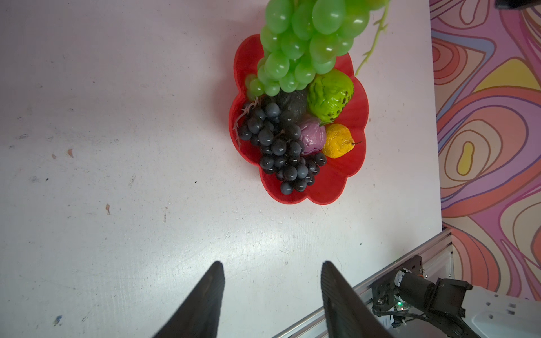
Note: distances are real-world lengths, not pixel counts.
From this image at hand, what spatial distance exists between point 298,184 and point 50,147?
265 mm

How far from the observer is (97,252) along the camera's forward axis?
20.2cm

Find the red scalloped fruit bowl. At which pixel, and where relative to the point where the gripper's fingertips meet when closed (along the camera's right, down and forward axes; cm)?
[330, 187], offset (9.6, -1.8, 21.5)

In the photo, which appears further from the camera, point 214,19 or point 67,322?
point 214,19

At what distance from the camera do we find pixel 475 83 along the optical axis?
1.738 feet

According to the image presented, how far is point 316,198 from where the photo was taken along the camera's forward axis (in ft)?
0.930

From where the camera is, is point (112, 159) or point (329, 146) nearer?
point (112, 159)

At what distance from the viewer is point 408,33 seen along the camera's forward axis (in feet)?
1.632

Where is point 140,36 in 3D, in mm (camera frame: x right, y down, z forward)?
(-154, -142, 220)

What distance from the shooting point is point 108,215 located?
0.207 metres

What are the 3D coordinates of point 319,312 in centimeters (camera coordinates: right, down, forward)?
(8.7, 25.2, 34.8)

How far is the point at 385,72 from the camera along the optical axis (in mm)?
448

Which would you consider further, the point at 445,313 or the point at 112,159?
the point at 445,313

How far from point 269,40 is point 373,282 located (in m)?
0.488

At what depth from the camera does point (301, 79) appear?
0.577 feet

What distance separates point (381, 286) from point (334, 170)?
0.963ft

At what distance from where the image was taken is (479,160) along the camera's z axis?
21.17 inches
